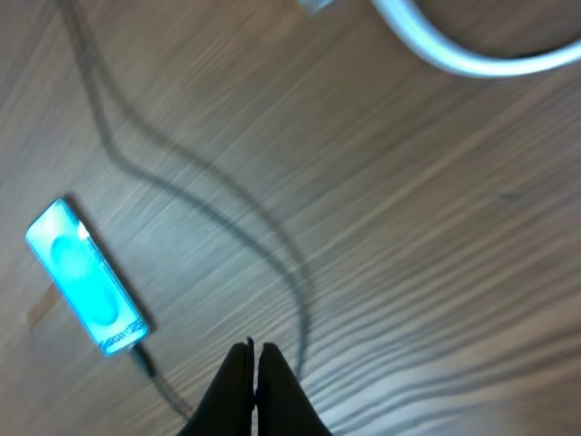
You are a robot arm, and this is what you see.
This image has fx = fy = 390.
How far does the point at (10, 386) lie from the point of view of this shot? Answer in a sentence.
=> The depth is 437 mm.
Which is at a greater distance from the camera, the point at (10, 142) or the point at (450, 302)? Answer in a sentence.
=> The point at (10, 142) is more distant.
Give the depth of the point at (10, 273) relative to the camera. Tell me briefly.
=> Looks like 383 mm.
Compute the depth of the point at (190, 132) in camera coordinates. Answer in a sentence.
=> The point at (190, 132) sits about 279 mm away.
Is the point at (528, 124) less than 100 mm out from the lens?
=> no
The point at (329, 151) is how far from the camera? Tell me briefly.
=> Depth: 254 mm.
